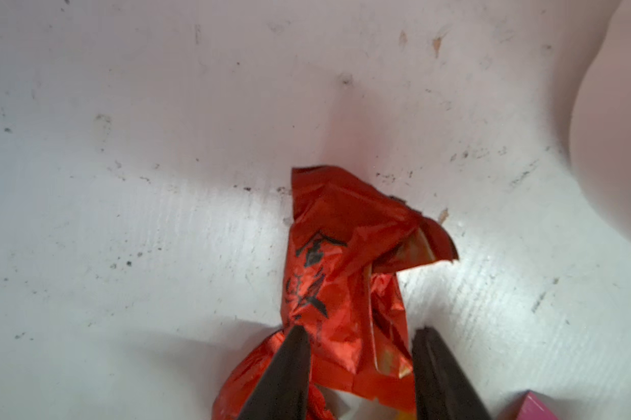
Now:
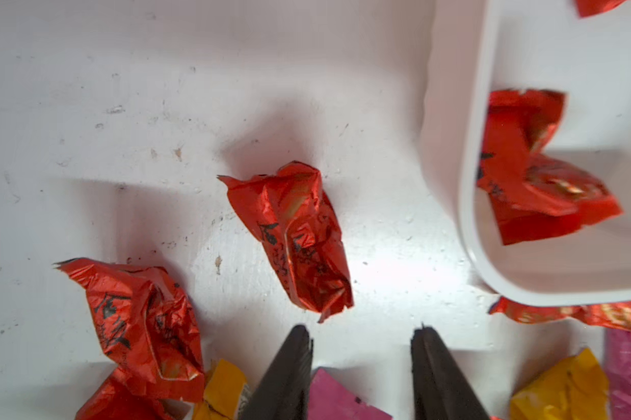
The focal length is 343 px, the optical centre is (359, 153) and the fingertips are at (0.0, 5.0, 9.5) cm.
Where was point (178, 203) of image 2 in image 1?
[414, 120]
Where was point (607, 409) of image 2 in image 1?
out of view
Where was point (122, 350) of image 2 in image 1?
[316, 316]
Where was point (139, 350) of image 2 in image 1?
[339, 321]
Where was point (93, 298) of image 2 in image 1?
[299, 234]
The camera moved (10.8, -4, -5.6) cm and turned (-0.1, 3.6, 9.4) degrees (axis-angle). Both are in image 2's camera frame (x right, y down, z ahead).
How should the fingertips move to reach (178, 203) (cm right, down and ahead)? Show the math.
Match in image 1: (414, 120)
Lens distortion: small
Corrected for the turn = (414, 120) rotated by (0.1, -3.6, -9.4) degrees = (386, 113)
Parallax in x = 386 - 178 = 208 px
Pixels from centre = 386 - 359 = 27 px
Depth = (focal length × move right - pixels from centre × move ahead) / parallax = (343 × 10.8 - 27 × (-5.6)) / 208 = (3704.4 - (-151.2)) / 208 = 3855.6 / 208 = 18.5 cm
Right of the camera ≈ -9.8 cm
Down from the camera ≈ 2.5 cm
Offset = (right, down, depth) - fingertips = (-9.8, 2.5, 18.5) - (0.0, 5.0, 9.5) = (-9.8, -2.5, 9.0) cm
Between the fingers? no
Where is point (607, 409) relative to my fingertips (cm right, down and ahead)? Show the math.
Match in image 1: out of view, so can't triangulate
Depth ≈ 20.6 cm
Right of the camera ≈ 15.0 cm
Down from the camera ≈ 14.5 cm
Offset = (right, down, depth) - fingertips = (15.0, 14.5, 20.6) - (0.0, 5.0, 9.5) = (15.0, 9.5, 11.1) cm
Between the fingers? no
